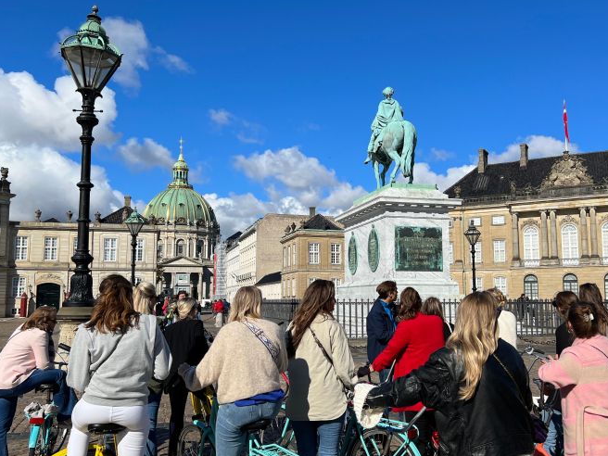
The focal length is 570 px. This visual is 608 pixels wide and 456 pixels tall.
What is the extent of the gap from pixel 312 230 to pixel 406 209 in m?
49.6

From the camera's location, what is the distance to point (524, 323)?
23.7 metres

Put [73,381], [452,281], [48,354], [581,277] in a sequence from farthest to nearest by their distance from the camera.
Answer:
1. [581,277]
2. [452,281]
3. [48,354]
4. [73,381]

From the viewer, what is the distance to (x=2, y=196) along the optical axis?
65.2 metres

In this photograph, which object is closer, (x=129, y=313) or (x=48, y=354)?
(x=129, y=313)

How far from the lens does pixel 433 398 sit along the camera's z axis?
10.4 feet

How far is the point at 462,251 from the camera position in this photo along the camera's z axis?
2467 inches

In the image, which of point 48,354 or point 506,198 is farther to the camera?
point 506,198

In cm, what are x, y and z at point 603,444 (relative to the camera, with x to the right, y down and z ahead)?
(210, 151, 383)

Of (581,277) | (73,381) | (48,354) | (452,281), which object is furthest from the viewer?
(581,277)

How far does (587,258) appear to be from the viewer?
56.9 meters

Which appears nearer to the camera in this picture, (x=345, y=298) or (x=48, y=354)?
(x=48, y=354)

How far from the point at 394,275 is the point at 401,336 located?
911 cm

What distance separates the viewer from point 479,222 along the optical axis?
63247 millimetres

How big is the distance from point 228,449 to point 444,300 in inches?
454

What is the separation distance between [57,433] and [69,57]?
5.28 metres

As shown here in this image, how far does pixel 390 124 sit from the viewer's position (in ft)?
51.8

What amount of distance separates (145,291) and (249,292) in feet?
5.40

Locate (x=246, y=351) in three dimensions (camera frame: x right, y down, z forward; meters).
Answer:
(-0.43, 0.93, 4.26)

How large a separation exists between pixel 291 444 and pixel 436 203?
31.6 feet

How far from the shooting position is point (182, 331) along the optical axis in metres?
5.84

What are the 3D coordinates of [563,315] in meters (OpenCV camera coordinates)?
(2.70, 0.91, 5.73)

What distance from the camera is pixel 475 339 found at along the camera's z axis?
124 inches
